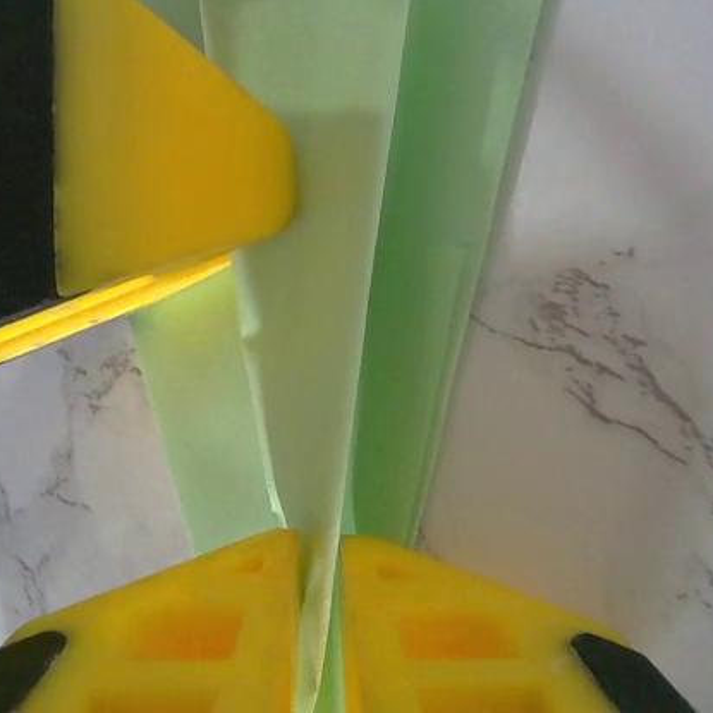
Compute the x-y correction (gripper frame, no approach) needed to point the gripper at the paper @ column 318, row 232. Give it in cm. left by 0.1; up by 4.0
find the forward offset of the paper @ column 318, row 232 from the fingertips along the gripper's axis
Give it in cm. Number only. 2.6
